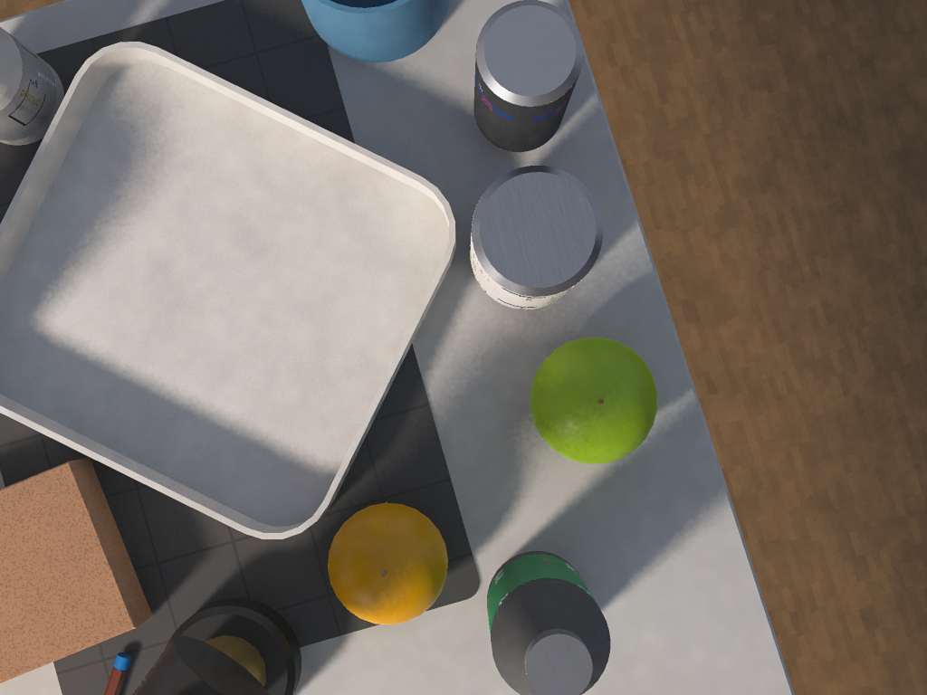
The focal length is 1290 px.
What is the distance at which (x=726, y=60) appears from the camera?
5.425ft

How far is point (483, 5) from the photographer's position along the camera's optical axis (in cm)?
76.5

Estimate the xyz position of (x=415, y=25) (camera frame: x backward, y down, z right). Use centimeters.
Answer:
(-71.2, -17.8, -2.7)

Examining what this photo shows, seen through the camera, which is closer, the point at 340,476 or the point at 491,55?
the point at 491,55

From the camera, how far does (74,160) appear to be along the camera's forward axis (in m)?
0.758

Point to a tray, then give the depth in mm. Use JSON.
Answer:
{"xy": [211, 289], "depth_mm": 756}

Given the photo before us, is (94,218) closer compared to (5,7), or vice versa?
(94,218)

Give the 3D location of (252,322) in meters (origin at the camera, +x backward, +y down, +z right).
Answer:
(-0.756, -0.015, -0.124)

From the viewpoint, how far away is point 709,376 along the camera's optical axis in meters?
1.642

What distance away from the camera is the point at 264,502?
75.3cm

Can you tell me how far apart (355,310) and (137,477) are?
0.512 ft

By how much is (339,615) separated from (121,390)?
18.4cm

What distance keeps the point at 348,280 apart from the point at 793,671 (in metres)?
1.098

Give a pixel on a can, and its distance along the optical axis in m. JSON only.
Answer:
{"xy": [534, 236], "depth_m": 0.639}

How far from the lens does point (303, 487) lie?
753 mm

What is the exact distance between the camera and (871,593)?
5.362 feet

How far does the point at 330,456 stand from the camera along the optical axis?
29.67 inches

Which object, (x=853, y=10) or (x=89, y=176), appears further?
(x=853, y=10)

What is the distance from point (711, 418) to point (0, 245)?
109.1 cm
